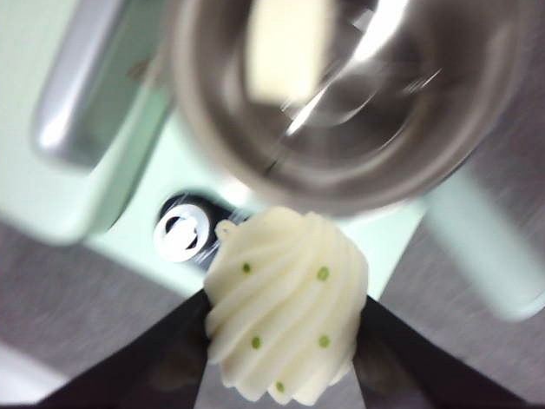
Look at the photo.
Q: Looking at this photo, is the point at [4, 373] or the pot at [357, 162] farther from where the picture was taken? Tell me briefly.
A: The farther one is the point at [4, 373].
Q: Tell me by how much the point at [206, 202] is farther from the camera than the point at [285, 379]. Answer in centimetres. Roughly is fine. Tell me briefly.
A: 16 cm more distance.
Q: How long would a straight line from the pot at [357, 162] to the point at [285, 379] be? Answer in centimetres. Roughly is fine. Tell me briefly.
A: The distance is about 12 cm.
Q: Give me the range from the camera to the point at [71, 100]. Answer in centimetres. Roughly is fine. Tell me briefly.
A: It's roughly 20 cm from the lens.
